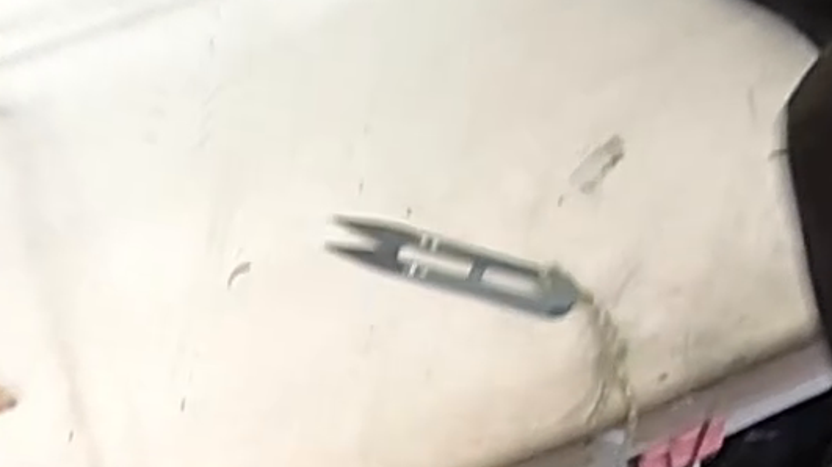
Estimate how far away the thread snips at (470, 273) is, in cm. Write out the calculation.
Edge pixels: (334, 225), (583, 296)
Real size ≈ 10.8 cm
Apparent size = √((583 − 334)² + (296 − 225)²) = 259 px
Focal length ≈ 970 px
Distance from the camera = focal length × real size ÷ apparent size = 970 × 10.8 ÷ 259 = 40.4 cm
